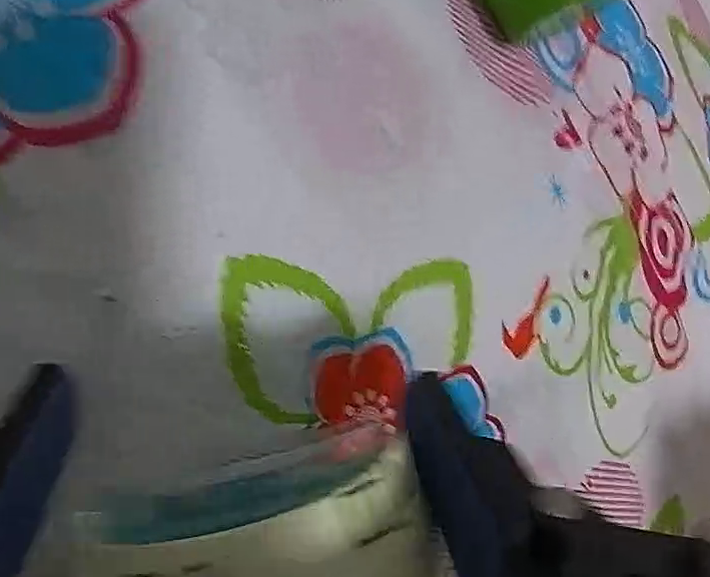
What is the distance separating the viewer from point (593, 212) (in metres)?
0.220

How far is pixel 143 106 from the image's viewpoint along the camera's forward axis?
13.6cm

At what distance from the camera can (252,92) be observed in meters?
0.152

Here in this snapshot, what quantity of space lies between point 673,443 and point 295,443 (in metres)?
0.179

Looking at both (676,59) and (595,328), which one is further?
(676,59)

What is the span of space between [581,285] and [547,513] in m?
0.139

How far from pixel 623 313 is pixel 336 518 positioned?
0.170 metres

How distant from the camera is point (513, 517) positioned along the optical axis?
0.278ft

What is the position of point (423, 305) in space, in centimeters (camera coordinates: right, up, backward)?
(1.9, -0.5, -17.1)

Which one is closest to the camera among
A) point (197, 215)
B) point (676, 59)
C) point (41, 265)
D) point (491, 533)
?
point (491, 533)

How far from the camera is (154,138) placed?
137 millimetres

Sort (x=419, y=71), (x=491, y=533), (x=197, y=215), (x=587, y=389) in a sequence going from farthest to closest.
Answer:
1. (x=587, y=389)
2. (x=419, y=71)
3. (x=197, y=215)
4. (x=491, y=533)

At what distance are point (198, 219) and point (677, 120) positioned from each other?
255mm

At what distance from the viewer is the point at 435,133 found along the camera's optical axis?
0.601 feet

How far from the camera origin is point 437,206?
0.587 ft

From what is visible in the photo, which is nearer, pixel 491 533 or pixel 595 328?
pixel 491 533

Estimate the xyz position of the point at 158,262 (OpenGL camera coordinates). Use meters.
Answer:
(-0.044, 0.005, -0.133)

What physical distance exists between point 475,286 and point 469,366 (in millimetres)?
23

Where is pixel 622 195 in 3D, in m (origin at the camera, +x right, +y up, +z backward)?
(0.111, 0.034, -0.234)

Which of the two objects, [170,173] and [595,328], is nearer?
[170,173]

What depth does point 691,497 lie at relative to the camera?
0.789 feet

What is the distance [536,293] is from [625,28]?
0.540 feet

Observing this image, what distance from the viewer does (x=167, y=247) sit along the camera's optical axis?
135mm
